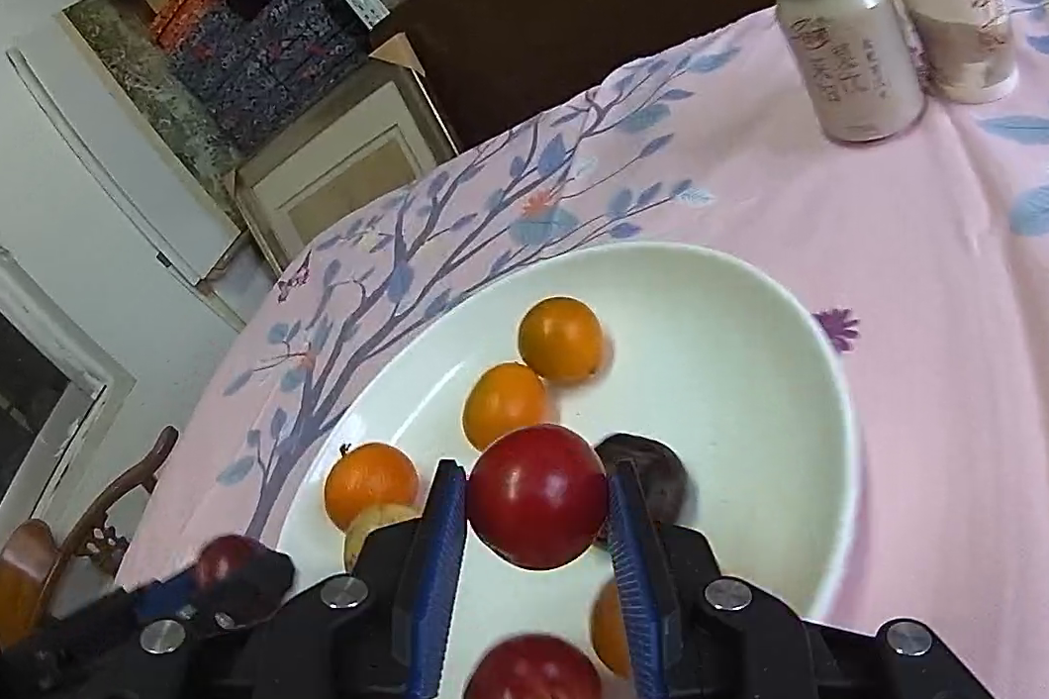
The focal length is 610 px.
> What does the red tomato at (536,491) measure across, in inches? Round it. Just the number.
1
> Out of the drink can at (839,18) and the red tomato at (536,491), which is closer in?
red tomato
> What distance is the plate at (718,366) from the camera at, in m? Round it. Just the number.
0.23
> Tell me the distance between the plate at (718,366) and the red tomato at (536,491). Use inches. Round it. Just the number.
5
